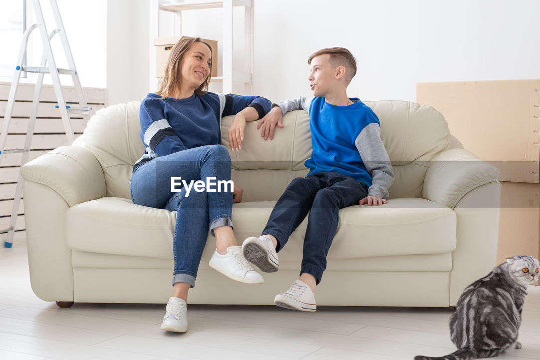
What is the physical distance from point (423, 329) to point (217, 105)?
121cm

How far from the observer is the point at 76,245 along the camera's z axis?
87.4 inches

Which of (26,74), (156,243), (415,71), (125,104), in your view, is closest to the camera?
(156,243)

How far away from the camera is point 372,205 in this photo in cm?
229

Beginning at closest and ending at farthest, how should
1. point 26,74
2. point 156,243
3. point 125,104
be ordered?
point 156,243 → point 125,104 → point 26,74

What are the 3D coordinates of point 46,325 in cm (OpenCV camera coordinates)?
(-74, 48, 211)

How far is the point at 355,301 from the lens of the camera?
2.25 meters

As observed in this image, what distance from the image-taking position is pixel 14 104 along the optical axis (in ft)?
11.9

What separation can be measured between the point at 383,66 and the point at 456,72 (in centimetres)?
42

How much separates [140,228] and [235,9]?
238 centimetres

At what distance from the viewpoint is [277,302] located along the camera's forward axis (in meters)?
1.94

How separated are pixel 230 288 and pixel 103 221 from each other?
502 mm

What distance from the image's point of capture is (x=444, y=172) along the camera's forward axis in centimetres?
244

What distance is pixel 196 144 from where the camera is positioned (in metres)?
2.47

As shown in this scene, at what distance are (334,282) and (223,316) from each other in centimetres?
40

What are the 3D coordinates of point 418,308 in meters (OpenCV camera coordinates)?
(0.54, 0.47, 2.36)

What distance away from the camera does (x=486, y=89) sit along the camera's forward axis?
9.58ft

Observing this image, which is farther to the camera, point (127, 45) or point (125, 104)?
point (127, 45)

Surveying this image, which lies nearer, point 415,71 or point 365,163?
point 365,163

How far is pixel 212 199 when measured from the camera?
211 centimetres

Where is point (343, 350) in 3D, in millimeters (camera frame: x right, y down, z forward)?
(212, 496, 1874)

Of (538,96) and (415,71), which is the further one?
(415,71)

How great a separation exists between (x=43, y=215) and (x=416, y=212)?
51.1 inches
